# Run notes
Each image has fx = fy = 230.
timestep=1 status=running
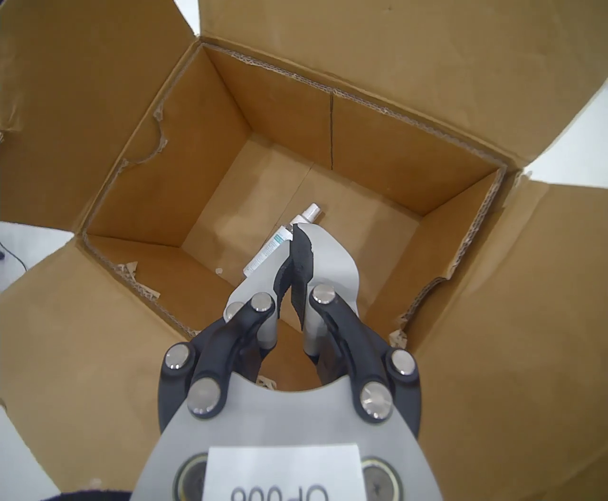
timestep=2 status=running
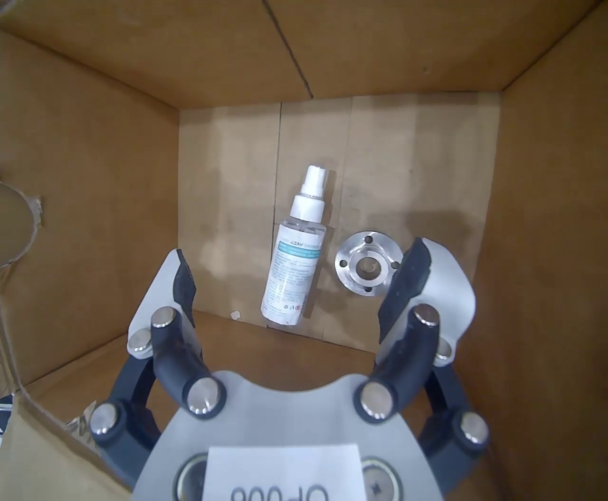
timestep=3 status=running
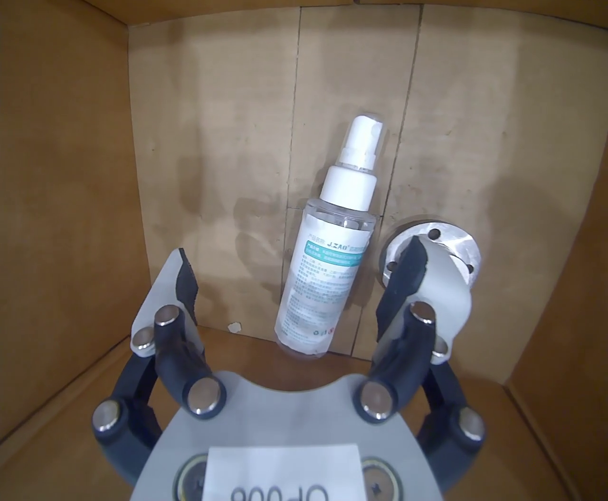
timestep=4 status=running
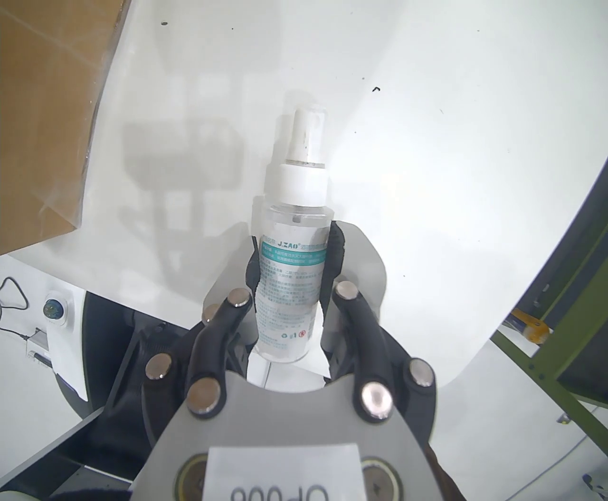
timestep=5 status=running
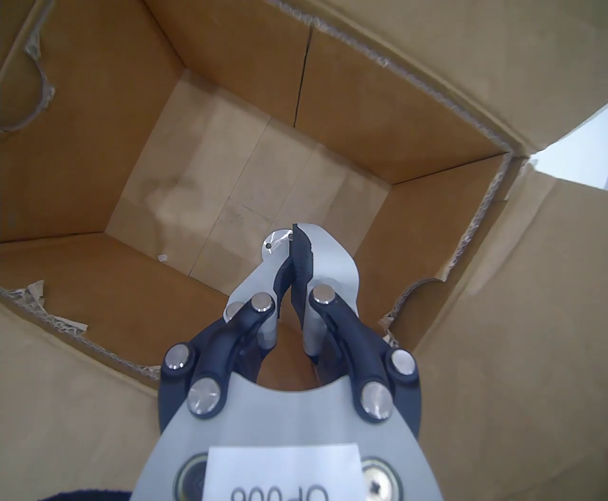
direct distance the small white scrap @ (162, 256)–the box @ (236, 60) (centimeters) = 22.3
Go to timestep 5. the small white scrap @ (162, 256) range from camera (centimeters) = 27.4
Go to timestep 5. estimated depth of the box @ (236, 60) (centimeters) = 19.1
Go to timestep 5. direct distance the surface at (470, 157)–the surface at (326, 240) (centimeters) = 13.2
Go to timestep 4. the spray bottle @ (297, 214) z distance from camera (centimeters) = 10.6
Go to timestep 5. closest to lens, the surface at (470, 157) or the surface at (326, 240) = surface at (326, 240)
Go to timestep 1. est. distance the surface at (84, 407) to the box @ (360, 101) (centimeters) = 30.0
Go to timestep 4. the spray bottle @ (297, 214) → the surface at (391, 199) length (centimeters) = 7.3
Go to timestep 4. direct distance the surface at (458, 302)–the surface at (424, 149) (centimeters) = 11.3
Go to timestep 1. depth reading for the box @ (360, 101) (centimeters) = 17.6
